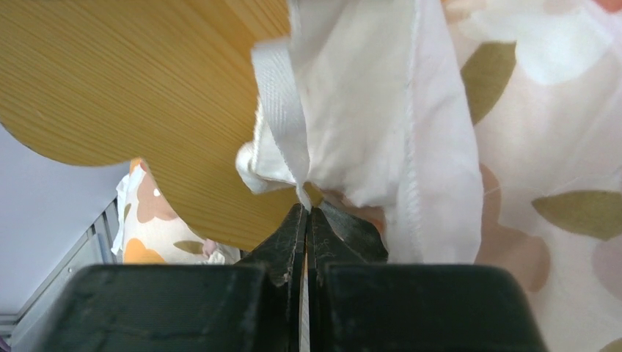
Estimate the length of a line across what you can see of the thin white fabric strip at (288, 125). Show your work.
True span ≈ 1.0 cm
Edge pixels: (270, 129), (304, 122)
Span in the image = √((304 − 270)² + (129 − 122)²) = 35 px
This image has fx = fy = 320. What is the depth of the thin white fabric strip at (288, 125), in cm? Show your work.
Depth = focal length × true span / span in the image = 320 × 1.0 / 35 = 9.1 cm
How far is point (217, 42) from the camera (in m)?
0.128
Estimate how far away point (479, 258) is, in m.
0.115
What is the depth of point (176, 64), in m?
0.120
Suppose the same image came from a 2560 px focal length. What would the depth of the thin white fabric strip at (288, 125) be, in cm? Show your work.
Depth = focal length × true span / span in the image = 2560 × 1.0 / 35 = 73.1 cm
